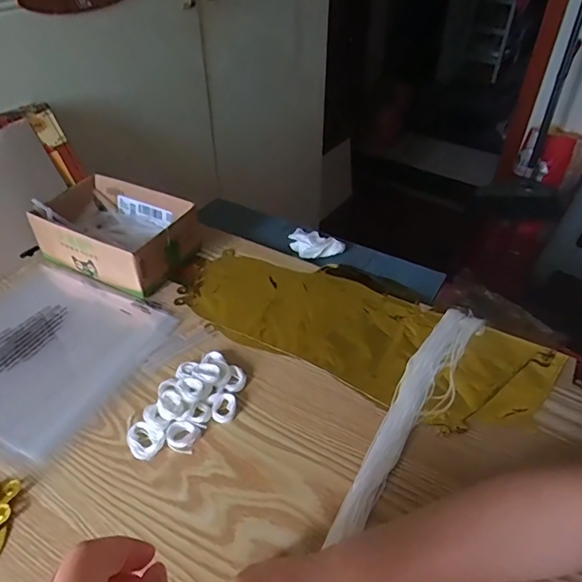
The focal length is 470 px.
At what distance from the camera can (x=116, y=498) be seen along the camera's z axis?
394mm

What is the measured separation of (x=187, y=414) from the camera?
44.4 centimetres

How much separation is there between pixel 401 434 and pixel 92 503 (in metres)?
0.273

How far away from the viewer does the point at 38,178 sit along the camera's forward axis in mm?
674

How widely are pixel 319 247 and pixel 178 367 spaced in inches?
11.00

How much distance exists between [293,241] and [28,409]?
405 mm

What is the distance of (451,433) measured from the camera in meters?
0.441

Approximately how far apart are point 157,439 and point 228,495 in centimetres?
8.6

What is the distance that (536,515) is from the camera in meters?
0.316

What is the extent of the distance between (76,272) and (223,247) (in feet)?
0.645

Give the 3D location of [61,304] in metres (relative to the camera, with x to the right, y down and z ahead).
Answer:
(-0.280, 0.016, 0.570)

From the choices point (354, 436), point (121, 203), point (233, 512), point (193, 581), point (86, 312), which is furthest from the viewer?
point (121, 203)

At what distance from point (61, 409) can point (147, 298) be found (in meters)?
0.170

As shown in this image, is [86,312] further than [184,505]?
Yes

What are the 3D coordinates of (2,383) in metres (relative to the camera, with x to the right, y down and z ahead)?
(-0.299, 0.096, 0.486)

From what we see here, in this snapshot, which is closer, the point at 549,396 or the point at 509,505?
the point at 509,505

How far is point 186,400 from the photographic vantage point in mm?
446

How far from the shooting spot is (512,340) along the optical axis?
53.8 cm

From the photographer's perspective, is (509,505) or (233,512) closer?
(509,505)

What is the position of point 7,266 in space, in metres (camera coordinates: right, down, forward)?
(-0.378, -0.032, 0.624)

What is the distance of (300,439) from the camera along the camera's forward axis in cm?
43.9

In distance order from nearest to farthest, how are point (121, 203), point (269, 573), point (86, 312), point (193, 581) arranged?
point (269, 573) < point (193, 581) < point (86, 312) < point (121, 203)

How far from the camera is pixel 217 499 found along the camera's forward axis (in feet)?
1.290
